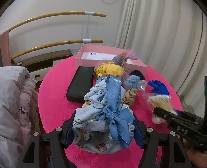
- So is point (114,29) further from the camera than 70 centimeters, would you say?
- Yes
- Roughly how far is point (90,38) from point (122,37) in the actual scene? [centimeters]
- 65.8 centimeters
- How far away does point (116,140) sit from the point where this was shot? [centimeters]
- 6.8 centimeters
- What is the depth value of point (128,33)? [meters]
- 1.386 meters
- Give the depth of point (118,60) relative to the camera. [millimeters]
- 307 millimeters
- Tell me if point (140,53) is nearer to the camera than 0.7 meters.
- No
